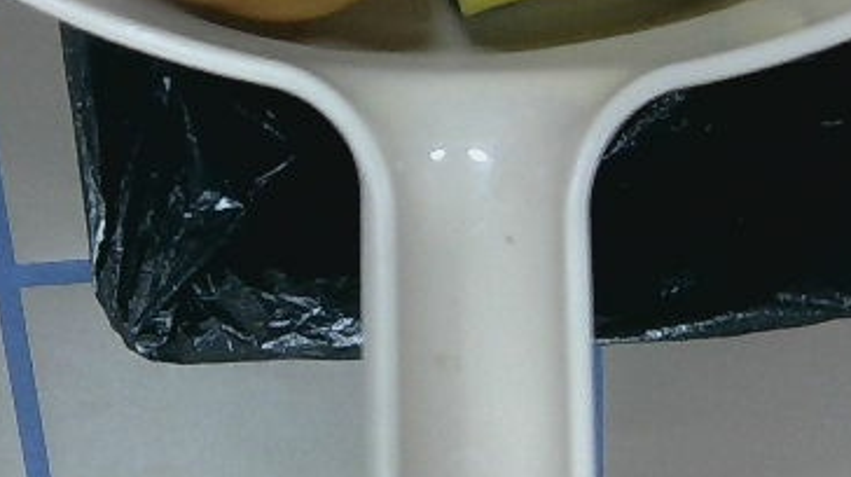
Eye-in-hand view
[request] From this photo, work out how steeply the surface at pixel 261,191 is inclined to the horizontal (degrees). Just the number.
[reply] 3
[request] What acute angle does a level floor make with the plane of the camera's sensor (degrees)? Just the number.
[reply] 18
